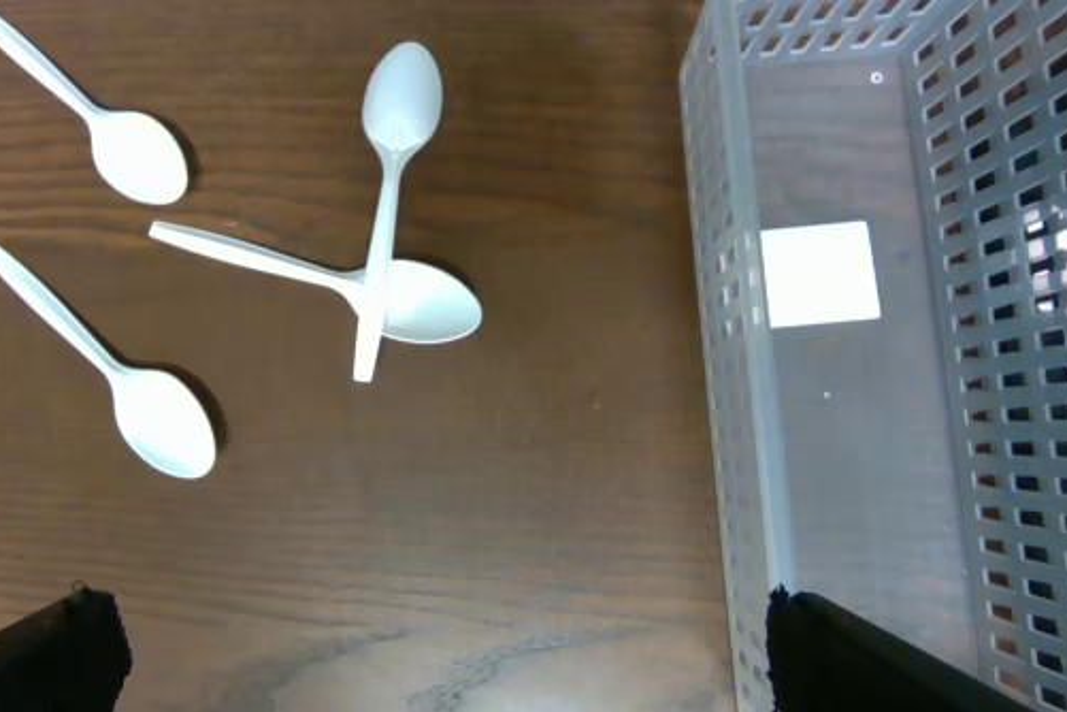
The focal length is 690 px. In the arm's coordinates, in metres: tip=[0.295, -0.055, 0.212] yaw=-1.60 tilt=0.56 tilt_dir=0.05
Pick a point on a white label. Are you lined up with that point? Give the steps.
White label: pixel (818, 256)
Where the gripper would land: (458, 509)
Error right in the image ≈ 0.163 m
Error up in the image ≈ 0.116 m
Image right, in the arm's axes = (cos(yaw), sin(yaw)) = (cos(-1.60), sin(-1.60)) = (-0.029, -1.000)
Image up, in the arm's axes = (-sin(yaw), cos(yaw)) = (1.000, -0.029)
Move = error right × image right + error up × image up = 0.163 × (-0.029, -1.000) + 0.116 × (1.000, -0.029) = (0.111, -0.166) m
Goal = tip + move = (0.295, -0.055) + (0.111, -0.166) = (0.406, -0.221) m
Length of the move = √(0.111² + (-0.166)²) = 0.200 m
Lined up (within 0.02 m)? 0.200 ≥ 0.02, so no
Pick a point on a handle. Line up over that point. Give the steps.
Handle: pixel (33, 290)
Where the gripper would land: (458, 509)
Error right in the image ≈ -0.209 m
Error up in the image ≈ 0.102 m
Image right, in the arm's axes = (cos(yaw), sin(yaw)) = (cos(-1.60), sin(-1.60)) = (-0.029, -1.000)
Image up, in the arm's axes = (-sin(yaw), cos(yaw)) = (1.000, -0.029)
Move = error right × image right + error up × image up = -0.209 × (-0.029, -1.000) + 0.102 × (1.000, -0.029) = (0.108, 0.206) m
Goal = tip + move = (0.295, -0.055) + (0.108, 0.206) = (0.403, 0.151) m
Length of the move = √(0.108² + 0.206²) = 0.233 m
Lined up to begin with (within 0.02 m)? 0.233 ≥ 0.02, so no
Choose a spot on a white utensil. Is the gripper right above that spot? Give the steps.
White utensil: pixel (160, 414)
Where the gripper would land: (458, 509)
Error right in the image ≈ -0.138 m
Error up in the image ≈ 0.042 m
Image right, in the arm's axes = (cos(yaw), sin(yaw)) = (cos(-1.60), sin(-1.60)) = (-0.029, -1.000)
Image up, in the arm's axes = (-sin(yaw), cos(yaw)) = (1.000, -0.029)
Move = error right × image right + error up × image up = -0.138 × (-0.029, -1.000) + 0.042 × (1.000, -0.029) = (0.046, 0.137) m
Goal = tip + move = (0.295, -0.055) + (0.046, 0.137) = (0.341, 0.082) m
Length of the move = √(0.046² + 0.137²) = 0.145 m
Lined up (within 0.02 m)? 0.145 ≥ 0.02, so no
